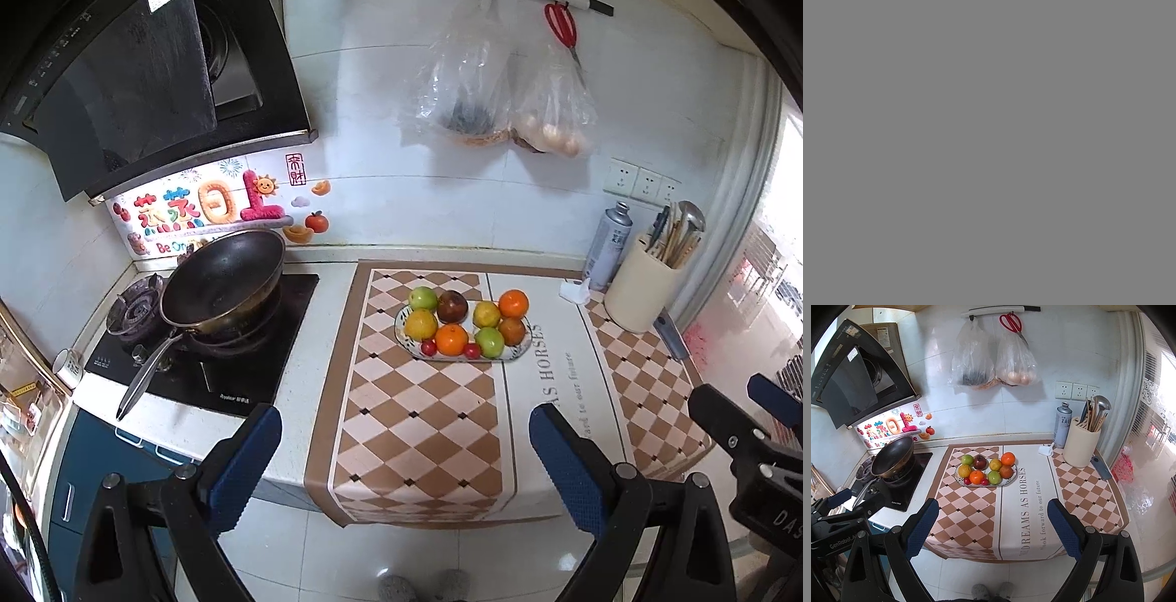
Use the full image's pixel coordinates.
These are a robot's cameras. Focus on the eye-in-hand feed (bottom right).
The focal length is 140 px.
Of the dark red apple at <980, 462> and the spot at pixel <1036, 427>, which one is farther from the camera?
It's the spot at pixel <1036, 427>.
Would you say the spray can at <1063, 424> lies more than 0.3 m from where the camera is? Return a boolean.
True
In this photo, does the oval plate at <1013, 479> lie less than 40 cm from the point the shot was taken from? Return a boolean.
False
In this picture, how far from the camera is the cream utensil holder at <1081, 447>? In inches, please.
I'd estimate 20.5 in.
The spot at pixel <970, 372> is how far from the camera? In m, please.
Roughly 0.451 m from the viewpoint.
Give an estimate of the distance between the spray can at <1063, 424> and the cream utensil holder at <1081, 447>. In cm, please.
Approximately 15.4 cm.
